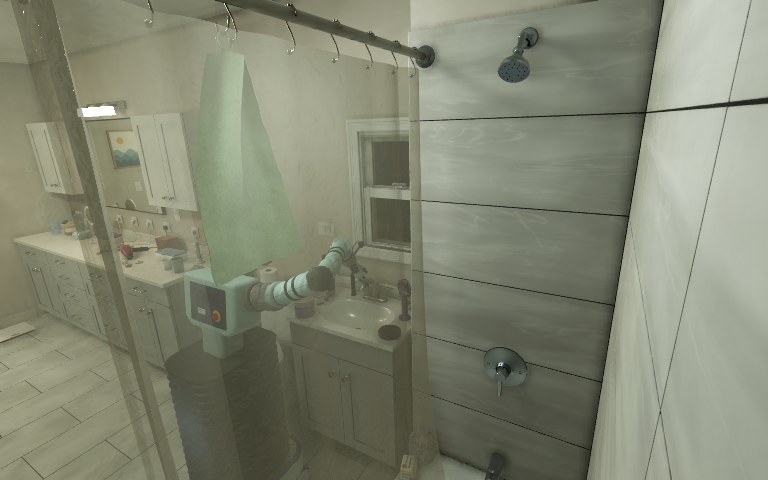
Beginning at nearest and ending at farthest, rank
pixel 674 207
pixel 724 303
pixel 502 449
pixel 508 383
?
pixel 724 303
pixel 674 207
pixel 508 383
pixel 502 449

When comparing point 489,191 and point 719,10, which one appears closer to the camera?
point 719,10

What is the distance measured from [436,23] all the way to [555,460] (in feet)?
5.541

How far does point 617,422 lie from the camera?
28.79 inches

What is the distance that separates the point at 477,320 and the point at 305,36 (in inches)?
66.95

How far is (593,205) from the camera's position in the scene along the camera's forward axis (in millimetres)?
1181

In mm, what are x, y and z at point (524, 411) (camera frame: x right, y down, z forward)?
(557, 680, 1499)

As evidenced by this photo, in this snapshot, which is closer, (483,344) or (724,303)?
(724,303)

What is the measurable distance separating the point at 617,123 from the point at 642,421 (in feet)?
2.976

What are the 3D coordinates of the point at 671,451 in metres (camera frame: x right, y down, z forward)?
(0.247, 0.182, 0.325)

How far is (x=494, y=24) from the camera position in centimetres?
118.3

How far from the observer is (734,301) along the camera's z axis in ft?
0.760

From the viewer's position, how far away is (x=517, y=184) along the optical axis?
1.278 m

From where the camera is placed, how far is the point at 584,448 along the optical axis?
141.6 centimetres

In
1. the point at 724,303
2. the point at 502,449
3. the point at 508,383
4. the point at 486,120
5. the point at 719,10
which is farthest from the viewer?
the point at 502,449

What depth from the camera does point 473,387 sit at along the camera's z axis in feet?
5.213

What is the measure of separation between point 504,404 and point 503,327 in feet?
1.138

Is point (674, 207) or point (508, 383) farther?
point (508, 383)

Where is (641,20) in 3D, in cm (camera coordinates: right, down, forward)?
(68.5, -58.4, 100.6)

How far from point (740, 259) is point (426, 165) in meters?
1.230

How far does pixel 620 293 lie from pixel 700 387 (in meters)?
0.918

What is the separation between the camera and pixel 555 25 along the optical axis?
110.4 centimetres

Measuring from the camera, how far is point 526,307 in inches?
54.30
